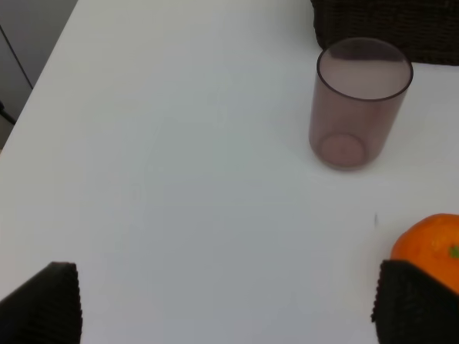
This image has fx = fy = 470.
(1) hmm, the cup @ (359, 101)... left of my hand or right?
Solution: It's right for the cup @ (359, 101).
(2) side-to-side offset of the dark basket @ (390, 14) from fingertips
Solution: Something like 14.2 cm right.
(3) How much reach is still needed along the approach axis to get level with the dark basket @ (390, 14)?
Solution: Roughly 30.4 cm ahead of the tips.
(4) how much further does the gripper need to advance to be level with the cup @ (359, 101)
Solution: 19.7 cm or so.
